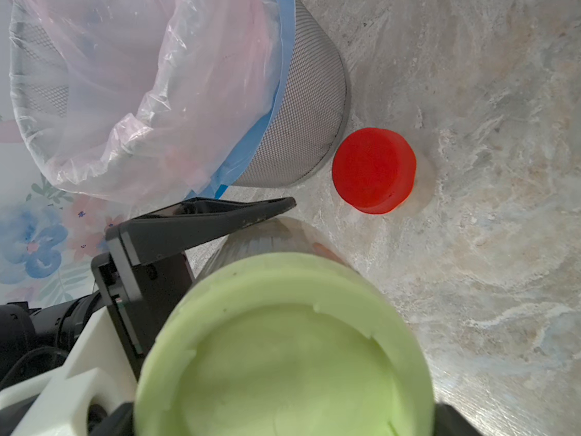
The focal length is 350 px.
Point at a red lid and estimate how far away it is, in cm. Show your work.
Position in the image: (374, 169)
Edge pixels: (332, 164), (415, 177)
Apparent size = sqrt((415 - 332)^2 + (177 - 164)^2) = 84 px
Real size: about 7.2 cm
Distance = focal length * real size / apparent size = 350 * 7.2 / 84 = 30.0 cm
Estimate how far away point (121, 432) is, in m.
0.08
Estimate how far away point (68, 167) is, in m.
0.26
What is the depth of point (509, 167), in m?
0.35
